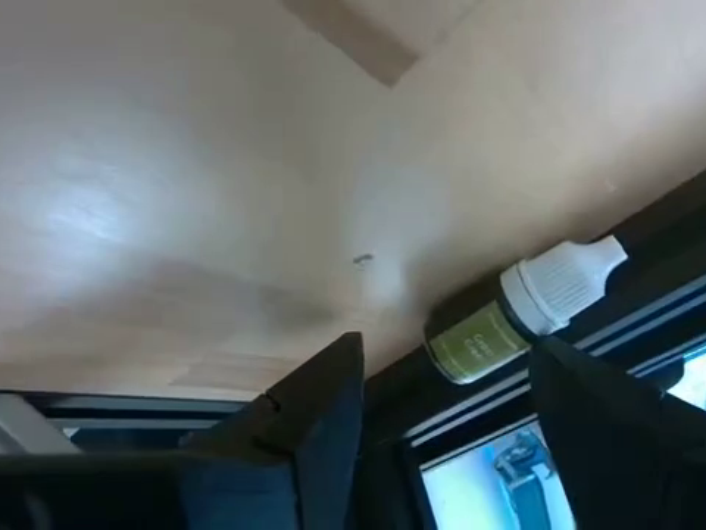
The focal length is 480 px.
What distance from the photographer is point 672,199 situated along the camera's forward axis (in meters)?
0.09

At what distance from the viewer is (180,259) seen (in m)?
0.08

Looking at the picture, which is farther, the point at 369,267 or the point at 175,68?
the point at 369,267

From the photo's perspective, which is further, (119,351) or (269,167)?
(119,351)

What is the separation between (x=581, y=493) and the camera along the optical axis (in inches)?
3.08

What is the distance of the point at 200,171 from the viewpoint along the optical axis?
0.06 meters

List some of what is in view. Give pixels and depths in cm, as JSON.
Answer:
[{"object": "small dropper bottle", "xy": [518, 318], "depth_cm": 10.1}]

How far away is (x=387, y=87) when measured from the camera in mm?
57

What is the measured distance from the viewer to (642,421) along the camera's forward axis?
0.06 metres

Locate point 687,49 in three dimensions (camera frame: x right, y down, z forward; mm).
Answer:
(46, -30, 61)

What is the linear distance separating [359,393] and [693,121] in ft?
0.25

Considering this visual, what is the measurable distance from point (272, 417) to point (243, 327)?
0.111 ft

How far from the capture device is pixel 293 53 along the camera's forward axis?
5.2 centimetres

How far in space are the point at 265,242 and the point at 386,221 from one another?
0.02 m

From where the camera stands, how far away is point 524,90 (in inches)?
2.41

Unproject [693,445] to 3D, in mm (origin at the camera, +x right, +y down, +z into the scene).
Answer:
(42, 22, 55)
